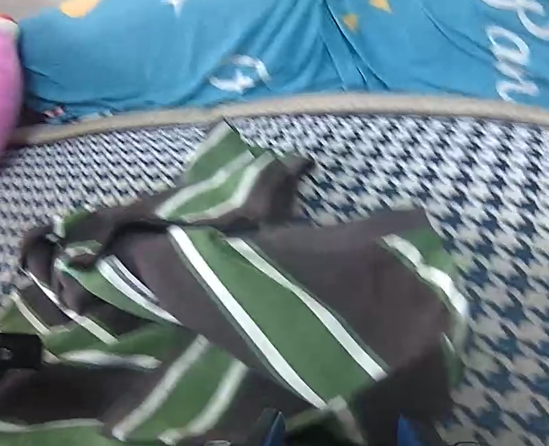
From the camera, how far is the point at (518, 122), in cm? 39.2 centimetres, roughly.
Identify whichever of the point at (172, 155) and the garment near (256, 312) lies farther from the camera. I'd go with the point at (172, 155).
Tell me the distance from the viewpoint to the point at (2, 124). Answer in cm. Depth: 58.0 centimetres.
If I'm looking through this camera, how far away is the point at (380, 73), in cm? It's 45.1 centimetres away.
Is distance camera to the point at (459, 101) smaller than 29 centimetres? No
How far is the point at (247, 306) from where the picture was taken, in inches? Close to 9.8 inches.
